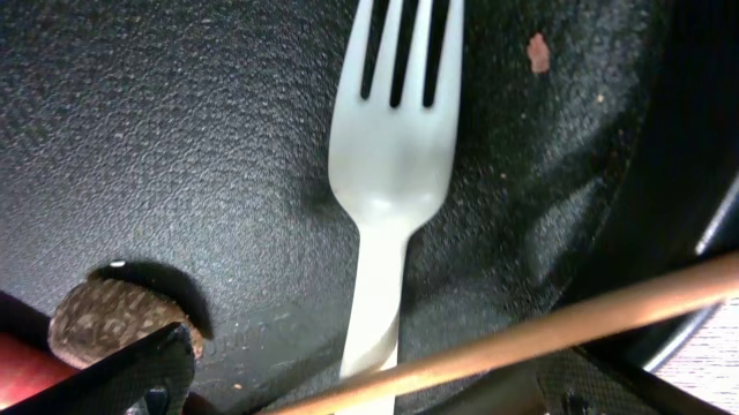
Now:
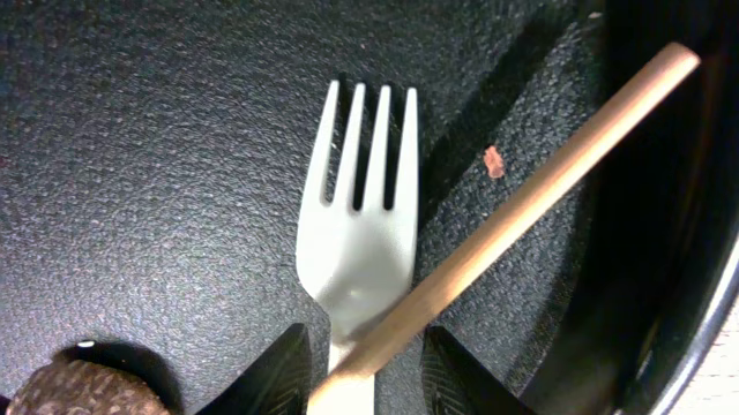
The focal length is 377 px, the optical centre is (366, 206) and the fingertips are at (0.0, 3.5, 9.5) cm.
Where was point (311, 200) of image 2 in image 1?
[345, 98]
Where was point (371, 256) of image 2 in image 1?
[408, 157]
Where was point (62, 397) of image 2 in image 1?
[100, 310]
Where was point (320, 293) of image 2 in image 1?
[347, 201]
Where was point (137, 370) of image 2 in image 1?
[167, 290]
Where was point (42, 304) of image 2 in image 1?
[73, 224]
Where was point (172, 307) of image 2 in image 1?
[198, 225]
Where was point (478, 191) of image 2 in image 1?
[519, 90]
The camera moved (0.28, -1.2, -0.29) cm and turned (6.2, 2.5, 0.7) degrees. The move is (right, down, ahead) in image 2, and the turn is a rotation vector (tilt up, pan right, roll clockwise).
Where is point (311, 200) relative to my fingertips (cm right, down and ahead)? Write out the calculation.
Match in image 1: (345, 98)
Lens distortion: small
With the camera's turn undone = (345, 98) rotated by (-6.2, -2.5, -0.7) degrees = (328, 141)
Parallax in y = 141 − 200 = -59 px
Pixels from centre = 141 − 206 = -65 px
Depth = (focal length × move down − pixels from centre × move ahead) ÷ parallax = (377 × (-1.2) − (-65) × (-0.29)) ÷ (-59) = (-452.4 − 18.85) ÷ (-59) = -471.25 ÷ (-59) = 8.0 cm
Right of the camera = (x − centre x) × depth ÷ focal length = (311 − 366) × 8.0 ÷ 377 = -1.2 cm
Down from the camera = (y − centre y) × depth ÷ focal length = (200 − 206) × 8.0 ÷ 377 = -0.1 cm
Offset = (right, down, depth) − fingertips = (-1.2, -0.1, 8.0) − (0.0, 3.5, 9.5) = (-1.2, -3.6, -1.5) cm
Would closing now pinch that exact spot? no
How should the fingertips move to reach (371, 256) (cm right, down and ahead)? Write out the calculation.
Match in image 1: (408, 157)
Lens distortion: small
With the camera's turn undone = (408, 157) rotated by (-6.2, -2.5, -0.7) degrees = (391, 198)
Parallax in y = 198 − 256 = -58 px
Pixels from centre = 198 − 206 = -8 px
Depth = (focal length × move down − pixels from centre × move ahead) ÷ parallax = (377 × (-1.2) − (-8) × (-0.29)) ÷ (-58) = (-452.4 − 2.32) ÷ (-58) = -454.72 ÷ (-58) = 7.8 cm
Right of the camera = (x − centre x) × depth ÷ focal length = (371 − 366) × 7.8 ÷ 377 = 0.1 cm
Down from the camera = (y − centre y) × depth ÷ focal length = (256 − 206) × 7.8 ÷ 377 = 1.0 cm
Offset = (right, down, depth) − fingertips = (0.1, 1.0, 7.8) − (0.0, 3.5, 9.5) = (0.1, -2.5, -1.7) cm
Would closing now pinch that exact spot? no
